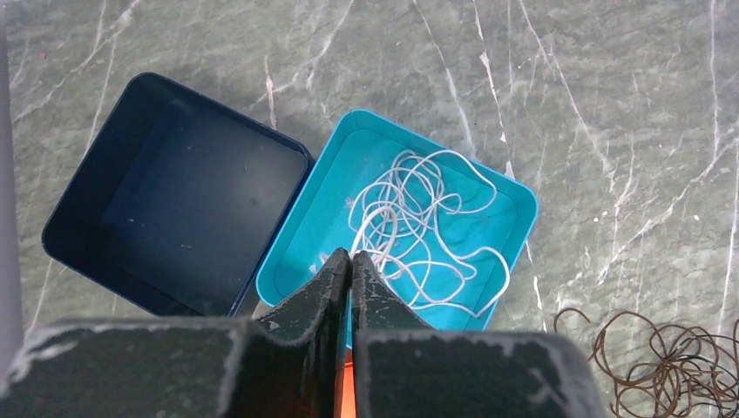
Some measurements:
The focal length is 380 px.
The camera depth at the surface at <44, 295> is 0.375 metres.
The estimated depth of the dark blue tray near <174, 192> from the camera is 0.378 metres.
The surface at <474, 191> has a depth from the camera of 0.362 metres.
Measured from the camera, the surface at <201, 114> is 0.381 metres away.
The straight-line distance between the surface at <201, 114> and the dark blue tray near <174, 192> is 0.083 metres.
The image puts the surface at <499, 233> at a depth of 0.357 metres.
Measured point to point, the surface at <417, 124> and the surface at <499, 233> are 0.133 metres apart.
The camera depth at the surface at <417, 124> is 0.375 metres.
